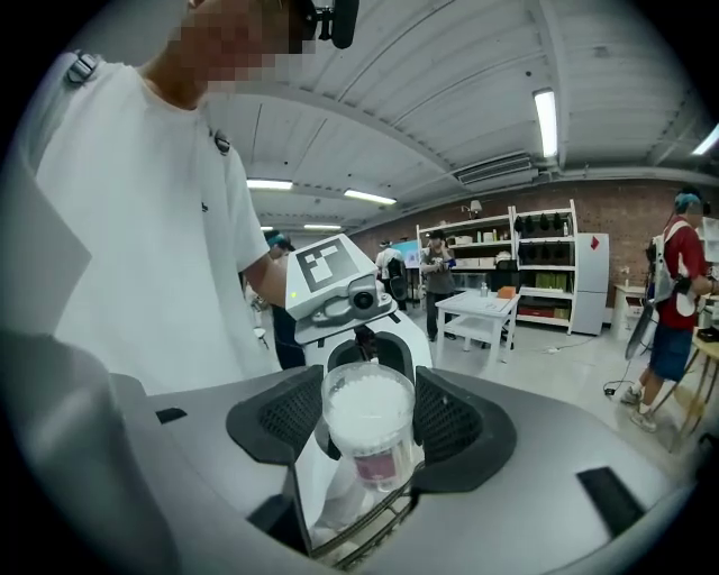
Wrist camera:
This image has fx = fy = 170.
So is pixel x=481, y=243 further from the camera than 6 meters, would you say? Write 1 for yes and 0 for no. 0
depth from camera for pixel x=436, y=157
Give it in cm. around 229.4 centimeters
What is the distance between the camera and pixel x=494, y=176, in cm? around 224.8 centimeters
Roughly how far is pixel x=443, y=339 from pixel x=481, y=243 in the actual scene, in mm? around 2298 millimeters
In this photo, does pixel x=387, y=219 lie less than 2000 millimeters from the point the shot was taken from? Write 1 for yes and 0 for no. 0
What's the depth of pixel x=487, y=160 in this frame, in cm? around 201.6 centimeters
